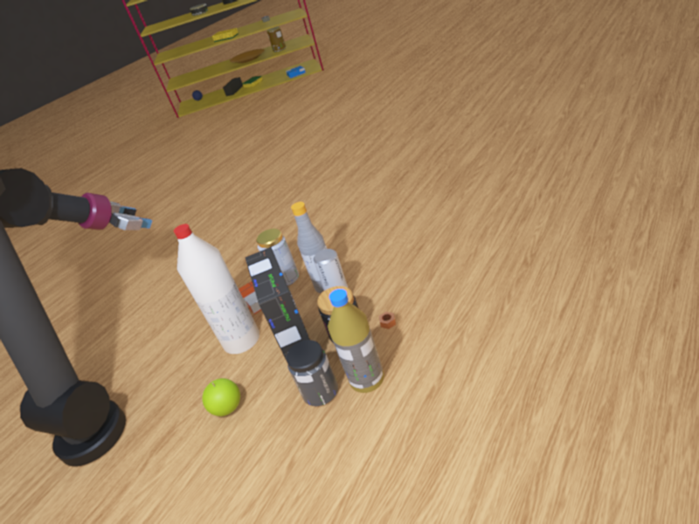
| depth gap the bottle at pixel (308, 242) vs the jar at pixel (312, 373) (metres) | 0.229 |
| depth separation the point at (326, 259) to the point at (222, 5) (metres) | 1.463 |
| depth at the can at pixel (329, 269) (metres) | 1.060 |
